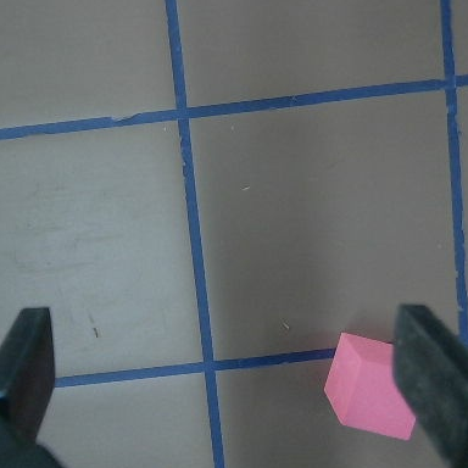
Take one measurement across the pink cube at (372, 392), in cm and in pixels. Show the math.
True size ≈ 8.0 cm
Edge pixels: (363, 429), (385, 343)
Size in pixels = sqrt((385 - 363)^2 + (429 - 343)^2) = 89 px
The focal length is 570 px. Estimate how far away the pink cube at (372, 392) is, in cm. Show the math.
Distance from the camera = focal length * true size / size in pixels = 570 * 8.0 / 89 = 51.2 cm
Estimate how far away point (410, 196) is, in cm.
51.4
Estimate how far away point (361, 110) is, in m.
0.506
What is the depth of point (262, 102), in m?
0.505
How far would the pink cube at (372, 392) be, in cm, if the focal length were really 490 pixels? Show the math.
Distance from the camera = focal length * true size / size in pixels = 490 * 8.0 / 89 = 44.0 cm
